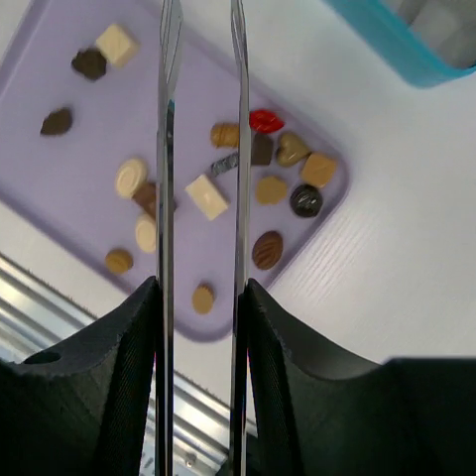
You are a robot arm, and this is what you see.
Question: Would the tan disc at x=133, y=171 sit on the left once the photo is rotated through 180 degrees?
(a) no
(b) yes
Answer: a

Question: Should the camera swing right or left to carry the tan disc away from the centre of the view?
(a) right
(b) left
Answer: a

